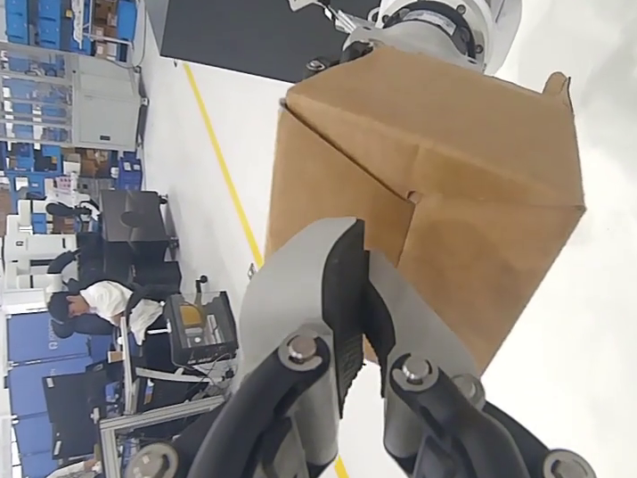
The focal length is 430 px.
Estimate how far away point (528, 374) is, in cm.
49.0
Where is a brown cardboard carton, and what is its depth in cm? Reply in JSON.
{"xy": [461, 176], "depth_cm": 13.3}
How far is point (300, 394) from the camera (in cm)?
8.3
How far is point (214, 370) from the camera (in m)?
3.174
